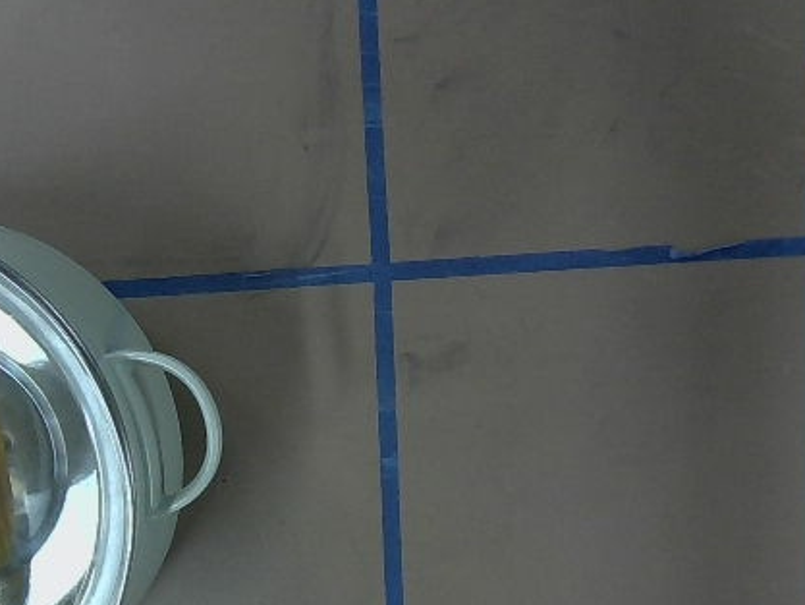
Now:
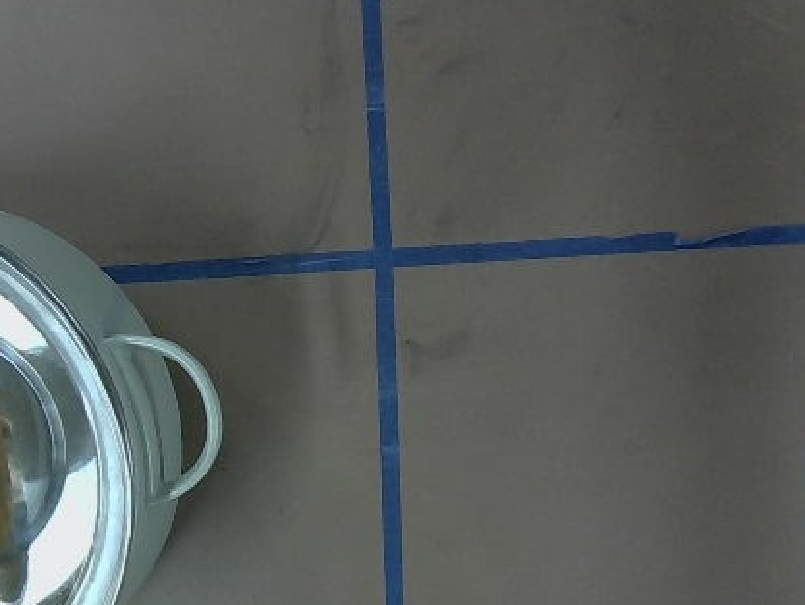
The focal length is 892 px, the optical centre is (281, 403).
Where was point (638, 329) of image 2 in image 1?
[634, 341]
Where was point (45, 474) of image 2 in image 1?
[47, 488]
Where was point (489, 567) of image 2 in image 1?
[489, 578]
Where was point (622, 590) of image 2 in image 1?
[621, 601]
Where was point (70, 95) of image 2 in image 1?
[71, 113]
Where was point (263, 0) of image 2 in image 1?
[261, 19]
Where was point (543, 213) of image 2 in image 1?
[540, 227]
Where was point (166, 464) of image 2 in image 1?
[167, 478]
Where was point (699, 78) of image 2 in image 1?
[693, 93]
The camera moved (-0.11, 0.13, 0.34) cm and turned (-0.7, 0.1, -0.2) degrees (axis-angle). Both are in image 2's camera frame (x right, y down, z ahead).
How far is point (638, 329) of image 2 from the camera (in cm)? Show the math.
In image 1: (634, 341)
Lens distortion: small
With the camera's turn undone = (634, 341) rotated by (0.7, -0.1, 0.2) degrees = (633, 331)
Disparity in x = 633 - 638 = -5 px, too small to triangulate
Depth by eye ~ 47.5 cm
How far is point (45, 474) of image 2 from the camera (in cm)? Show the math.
In image 1: (47, 488)
Lens distortion: small
With the camera's turn undone = (47, 488) rotated by (0.7, -0.1, 0.2) degrees = (45, 476)
Disparity in y = 476 - 474 = 2 px, too small to triangulate
Depth by eye ~ 43.6 cm
